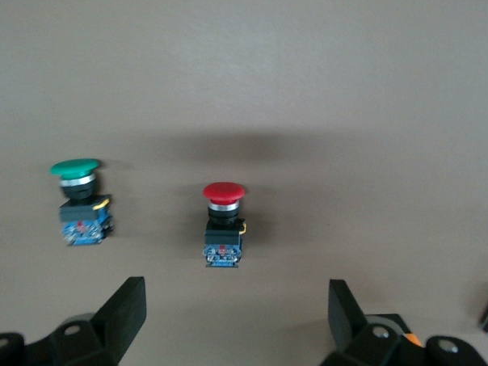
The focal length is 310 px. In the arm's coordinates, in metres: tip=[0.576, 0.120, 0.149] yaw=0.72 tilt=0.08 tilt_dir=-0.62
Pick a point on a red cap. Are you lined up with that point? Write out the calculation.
Red cap: at (221, 192)
Going straight down, the gripper lands at: (245, 202)
Offset right in the picture: about -0.021 m
Offset up in the picture: about 0.017 m
Picture right, in the arm's axes = (cos(yaw), sin(yaw)) = (cos(0.72), sin(0.72)) = (0.752, 0.659)
Picture up, in the arm's axes = (-sin(yaw), cos(yaw)) = (-0.659, 0.752)
Move = offset right * picture right + offset up * picture up = -0.021 * (0.752, 0.659) + 0.017 * (-0.659, 0.752) = (-0.027, -0.001) m
Target = tip + move = (0.576, 0.120) + (-0.027, -0.001) = (0.549, 0.119) m
Length of the move = sqrt((-0.027)^2 + (-0.001)^2) = 0.027 m
Lined up (within 0.02 m)? 0.027 >= 0.02, so no
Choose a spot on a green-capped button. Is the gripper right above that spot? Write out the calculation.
Green-capped button: at (77, 168)
Going straight down, the gripper lands at: (245, 202)
Offset right in the picture: about -0.147 m
Offset up in the picture: about 0.043 m
Picture right, in the arm's axes = (cos(yaw), sin(yaw)) = (cos(0.72), sin(0.72)) = (0.752, 0.659)
Picture up, in the arm's axes = (-sin(yaw), cos(yaw)) = (-0.659, 0.752)
Move = offset right * picture right + offset up * picture up = -0.147 * (0.752, 0.659) + 0.043 * (-0.659, 0.752) = (-0.139, -0.065) m
Target = tip + move = (0.576, 0.120) + (-0.139, -0.065) = (0.437, 0.055) m
Length of the move = sqrt((-0.139)^2 + (-0.065)^2) = 0.153 m
Lined up (within 0.02 m)? 0.153 >= 0.02, so no
